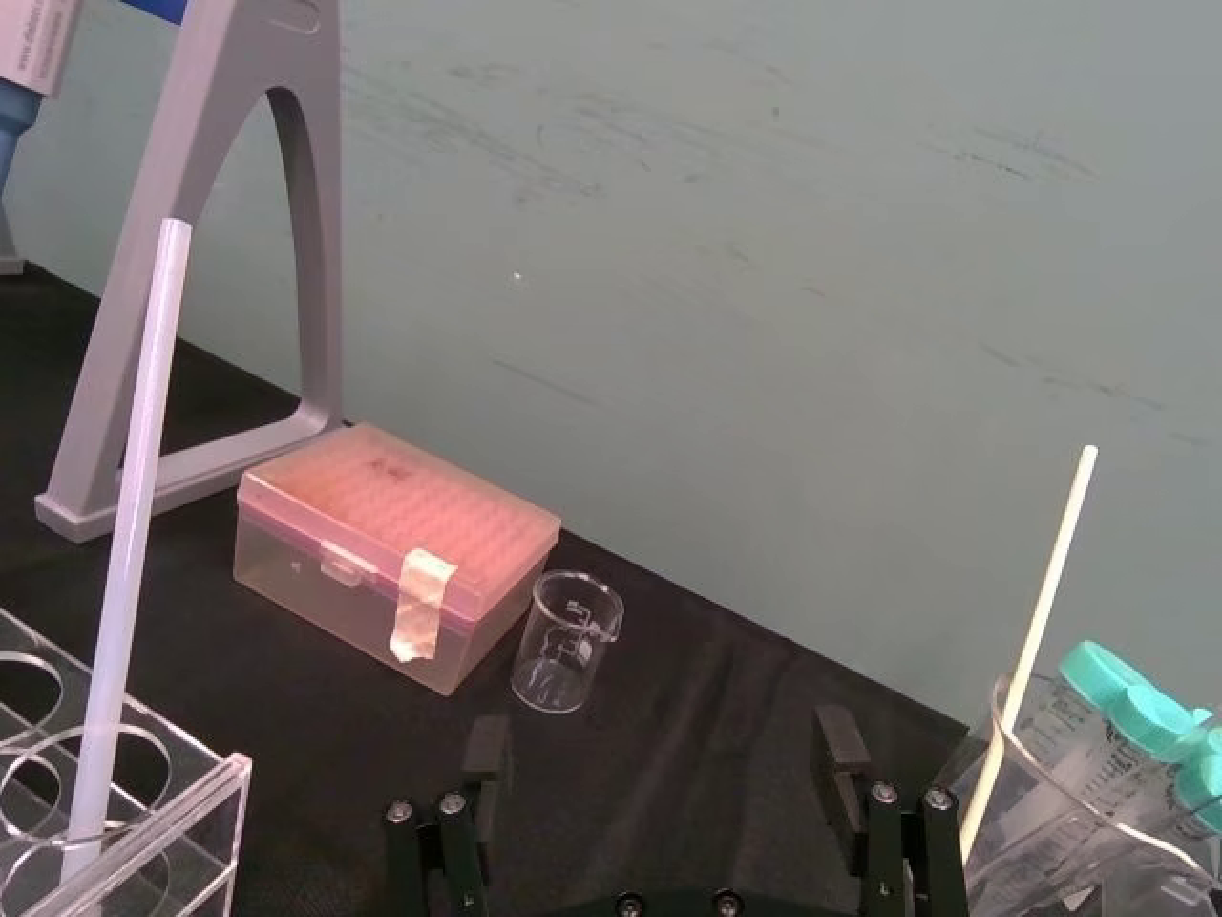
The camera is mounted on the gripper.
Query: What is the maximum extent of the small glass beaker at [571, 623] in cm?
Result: 6.0
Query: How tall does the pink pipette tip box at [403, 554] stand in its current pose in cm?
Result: 5.4
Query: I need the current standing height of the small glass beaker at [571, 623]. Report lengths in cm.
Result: 4.7
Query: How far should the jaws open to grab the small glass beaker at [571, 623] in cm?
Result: 3.4
